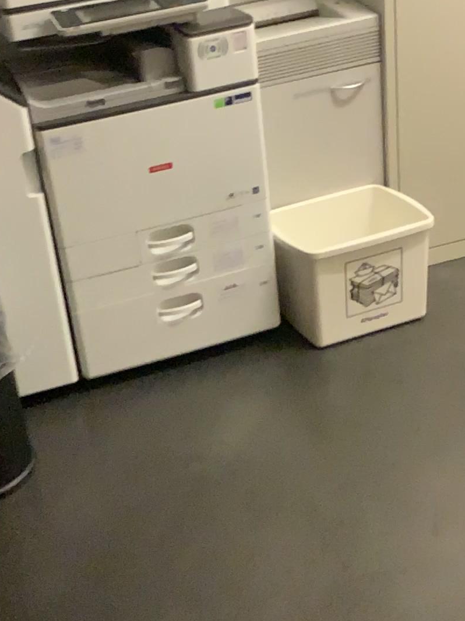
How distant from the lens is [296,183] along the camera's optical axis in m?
2.72

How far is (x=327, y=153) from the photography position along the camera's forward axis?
107 inches

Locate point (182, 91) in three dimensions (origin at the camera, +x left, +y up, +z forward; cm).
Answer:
(12, 54, 224)

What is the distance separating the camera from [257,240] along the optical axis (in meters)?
2.50

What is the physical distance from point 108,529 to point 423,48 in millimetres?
1582

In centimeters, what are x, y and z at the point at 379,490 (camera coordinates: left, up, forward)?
(-32, -39, 210)

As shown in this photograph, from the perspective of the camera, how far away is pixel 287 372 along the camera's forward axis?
2541 millimetres

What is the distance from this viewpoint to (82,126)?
2.18 metres

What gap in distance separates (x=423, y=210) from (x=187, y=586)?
1.45m

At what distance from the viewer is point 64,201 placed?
225 cm

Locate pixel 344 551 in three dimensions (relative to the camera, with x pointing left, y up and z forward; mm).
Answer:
(-225, -486, 1948)

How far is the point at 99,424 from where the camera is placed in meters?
2.41

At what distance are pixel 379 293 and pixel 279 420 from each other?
0.50 metres

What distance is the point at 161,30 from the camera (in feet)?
7.35

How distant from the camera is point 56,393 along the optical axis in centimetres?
250
